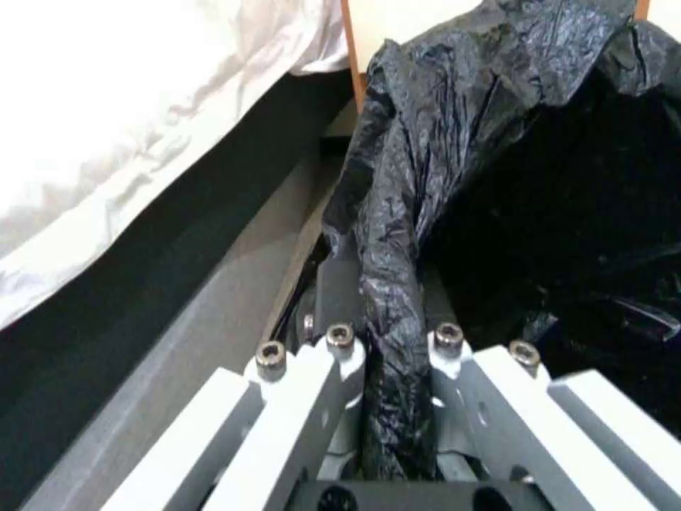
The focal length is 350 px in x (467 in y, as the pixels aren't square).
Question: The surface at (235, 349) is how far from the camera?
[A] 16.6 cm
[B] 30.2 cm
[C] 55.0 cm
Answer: C

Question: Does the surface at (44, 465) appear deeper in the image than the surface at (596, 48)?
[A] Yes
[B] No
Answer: A

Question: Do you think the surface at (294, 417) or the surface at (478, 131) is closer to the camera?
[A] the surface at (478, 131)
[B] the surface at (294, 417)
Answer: B

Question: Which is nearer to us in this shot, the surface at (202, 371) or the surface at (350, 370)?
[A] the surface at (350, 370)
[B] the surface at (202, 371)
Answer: A

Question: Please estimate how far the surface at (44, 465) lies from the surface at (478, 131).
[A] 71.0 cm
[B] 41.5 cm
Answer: B

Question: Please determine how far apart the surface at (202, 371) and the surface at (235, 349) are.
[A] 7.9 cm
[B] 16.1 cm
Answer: A

